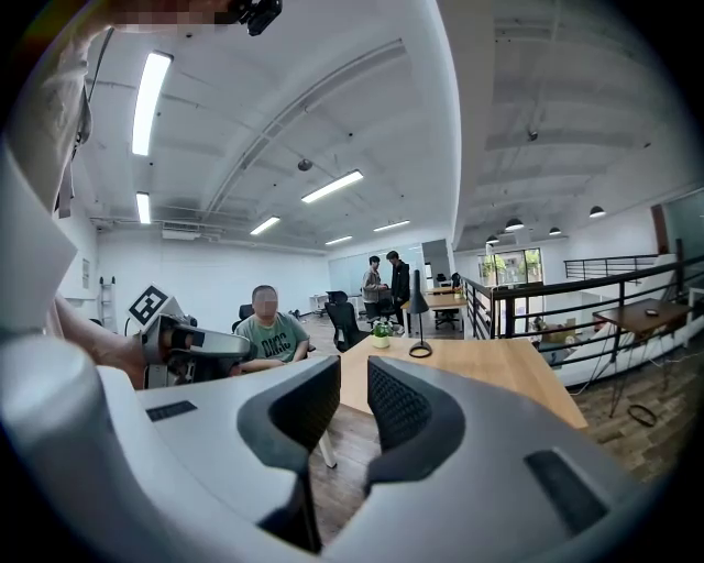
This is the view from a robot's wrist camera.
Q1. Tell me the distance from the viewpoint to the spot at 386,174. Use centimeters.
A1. 341.1 cm

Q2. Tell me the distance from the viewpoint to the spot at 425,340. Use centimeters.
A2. 110.8 cm

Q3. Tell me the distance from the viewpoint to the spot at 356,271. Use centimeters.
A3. 642.9 cm

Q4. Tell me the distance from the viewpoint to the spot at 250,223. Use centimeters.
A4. 459.6 cm

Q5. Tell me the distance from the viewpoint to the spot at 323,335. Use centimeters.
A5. 378.7 cm

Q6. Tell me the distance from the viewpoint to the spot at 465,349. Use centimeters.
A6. 85.2 cm

